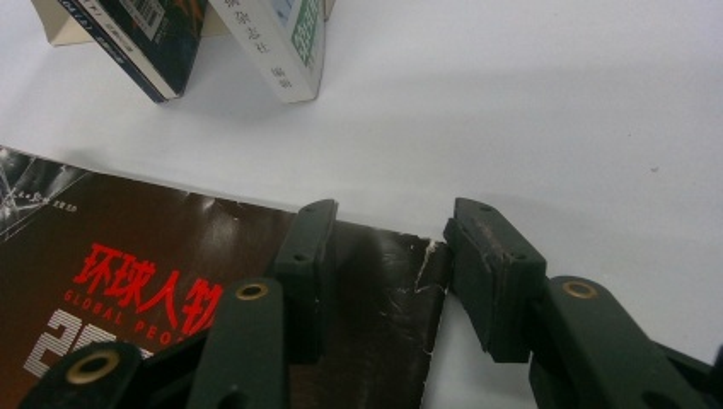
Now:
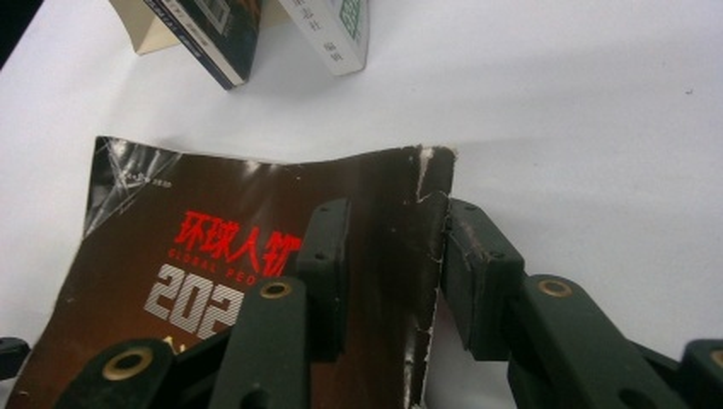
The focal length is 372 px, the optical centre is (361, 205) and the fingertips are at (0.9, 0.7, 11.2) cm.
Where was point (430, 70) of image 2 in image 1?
[390, 109]
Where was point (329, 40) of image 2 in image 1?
[278, 64]
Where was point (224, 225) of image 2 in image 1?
[137, 266]
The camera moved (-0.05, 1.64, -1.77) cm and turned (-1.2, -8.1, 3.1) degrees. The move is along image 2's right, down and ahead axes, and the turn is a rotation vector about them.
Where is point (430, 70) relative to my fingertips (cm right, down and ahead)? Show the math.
In image 1: (390, 109)
Lens distortion: small
Corrected for the turn = (390, 109) rotated by (1.2, 8.1, -3.1) degrees = (439, 96)
Disparity in y = 96 − 70 = 26 px
Pixels from centre = 96 − 205 = -109 px
Depth = (focal length × move down − pixels from centre × move ahead) ÷ disparity = (372 × 1.64 − (-109) × (-1.77)) ÷ 26 = (610.08 − 192.93) ÷ 26 = 417.15 ÷ 26 = 16.0 cm
Right of the camera = (x − centre x) × depth ÷ focal length = (430 − 361) × 16.0 ÷ 372 = 3.0 cm
Down from the camera = (y − centre y) × depth ÷ focal length = (70 − 205) × 16.0 ÷ 372 = -5.8 cm
Offset = (right, down, depth) − fingertips = (3.0, -5.8, 16.0) − (0.9, 0.7, 11.2) = (2.1, -6.5, 4.8) cm
Between the fingers? no
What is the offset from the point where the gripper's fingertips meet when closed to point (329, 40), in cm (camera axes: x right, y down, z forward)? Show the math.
In image 1: (278, 64)
Lens distortion: small
Corrected for the turn = (278, 64) rotated by (1.2, 8.1, -3.1) degrees = (324, 62)
Disparity in y = 62 − 40 = 22 px
Pixels from centre = 62 − 205 = -143 px
Depth = (focal length × move down − pixels from centre × move ahead) ÷ disparity = (372 × 1.64 − (-143) × (-1.77)) ÷ 22 = (610.08 − 253.11) ÷ 22 = 356.97 ÷ 22 = 16.2 cm
Right of the camera = (x − centre x) × depth ÷ focal length = (329 − 361) × 16.2 ÷ 372 = -1.4 cm
Down from the camera = (y − centre y) × depth ÷ focal length = (40 − 205) × 16.2 ÷ 372 = -7.2 cm
Offset = (right, down, depth) − fingertips = (-1.4, -7.2, 16.2) − (0.9, 0.7, 11.2) = (-2.3, -7.9, 5.0) cm
Between the fingers? no
